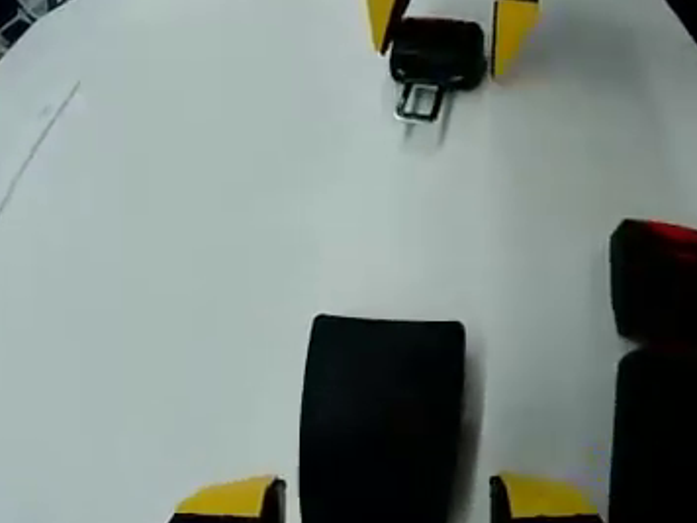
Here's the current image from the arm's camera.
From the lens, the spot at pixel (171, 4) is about 357 millimeters away.
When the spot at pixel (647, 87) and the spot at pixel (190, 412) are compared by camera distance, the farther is the spot at pixel (647, 87).
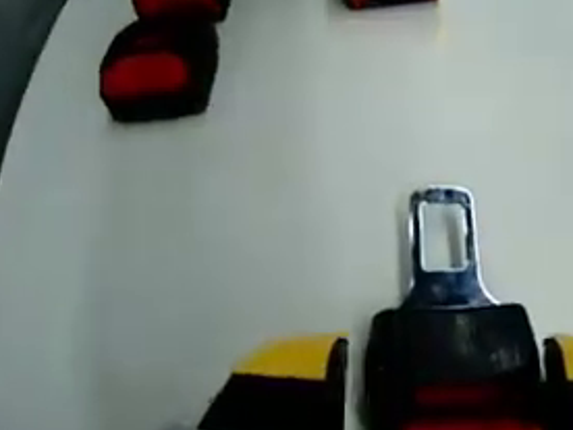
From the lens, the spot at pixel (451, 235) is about 146 millimeters away.
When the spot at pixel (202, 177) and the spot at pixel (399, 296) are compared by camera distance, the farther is the spot at pixel (202, 177).
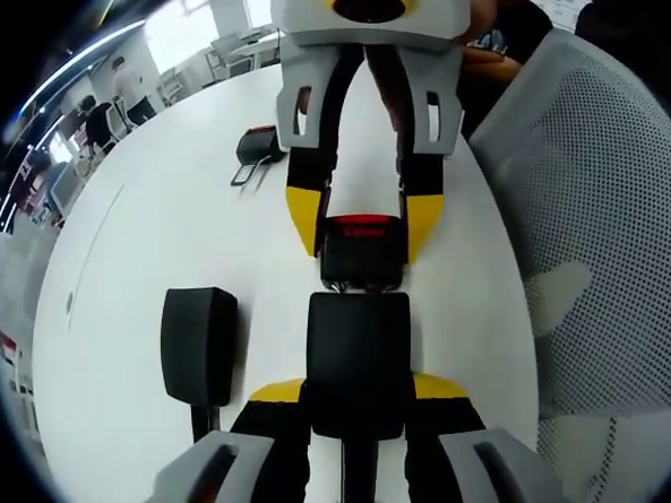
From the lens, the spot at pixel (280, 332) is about 141 millimeters away.
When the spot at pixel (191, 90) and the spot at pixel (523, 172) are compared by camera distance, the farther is the spot at pixel (191, 90).
